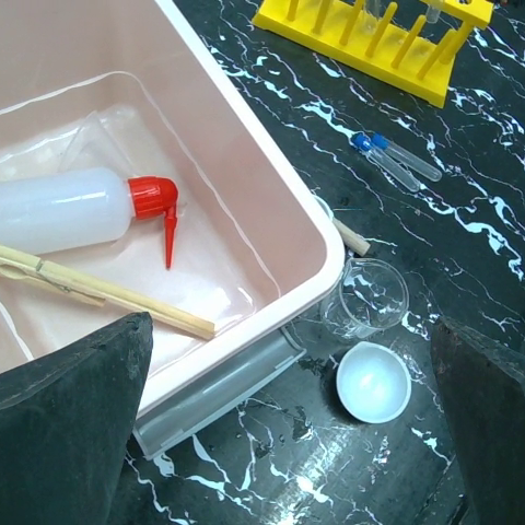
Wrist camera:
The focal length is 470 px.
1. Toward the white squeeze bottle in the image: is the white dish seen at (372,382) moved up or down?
up
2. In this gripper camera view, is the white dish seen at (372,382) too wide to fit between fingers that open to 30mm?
yes
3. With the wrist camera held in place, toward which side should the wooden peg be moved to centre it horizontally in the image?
right
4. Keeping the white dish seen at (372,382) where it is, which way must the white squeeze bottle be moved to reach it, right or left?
right
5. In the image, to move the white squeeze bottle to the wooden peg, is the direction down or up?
down
